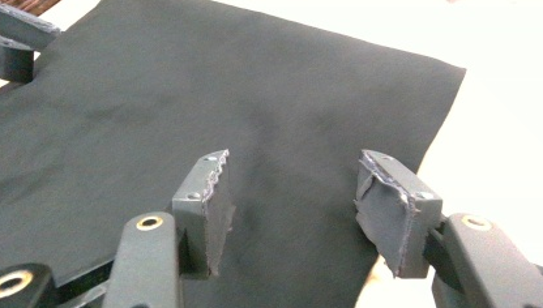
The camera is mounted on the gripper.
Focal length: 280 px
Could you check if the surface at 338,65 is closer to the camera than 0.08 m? No.
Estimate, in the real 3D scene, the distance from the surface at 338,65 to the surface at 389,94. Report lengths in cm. 3.4 cm.
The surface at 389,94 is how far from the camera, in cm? 14.5 cm.
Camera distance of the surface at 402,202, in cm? 7.0 cm.
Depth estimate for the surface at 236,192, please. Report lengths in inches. 4.8 in.
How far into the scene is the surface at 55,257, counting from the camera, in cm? 11.8 cm.
